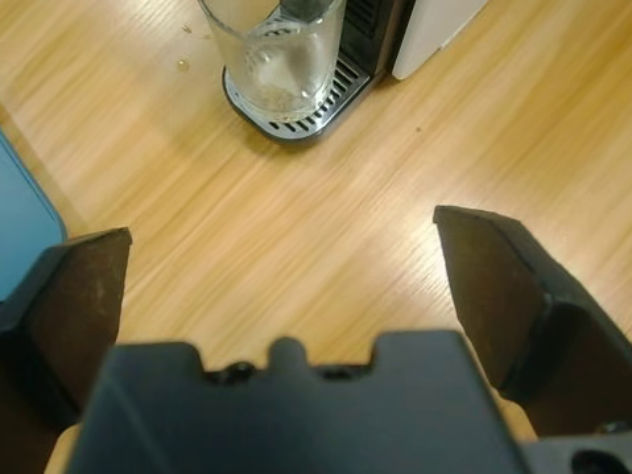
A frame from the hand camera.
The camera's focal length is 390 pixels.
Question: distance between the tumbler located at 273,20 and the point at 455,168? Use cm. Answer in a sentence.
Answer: I get 15.8 centimeters.

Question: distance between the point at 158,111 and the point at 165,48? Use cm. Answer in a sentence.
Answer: I get 5.1 centimeters.

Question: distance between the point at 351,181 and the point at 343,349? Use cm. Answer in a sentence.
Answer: I get 11.5 centimeters.

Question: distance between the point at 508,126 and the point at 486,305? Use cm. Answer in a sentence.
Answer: I get 23.4 centimeters.

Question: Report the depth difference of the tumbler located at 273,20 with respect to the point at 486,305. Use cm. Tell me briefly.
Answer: Something like 16.9 centimeters.

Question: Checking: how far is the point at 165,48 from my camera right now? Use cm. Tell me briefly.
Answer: 29.6 centimeters.

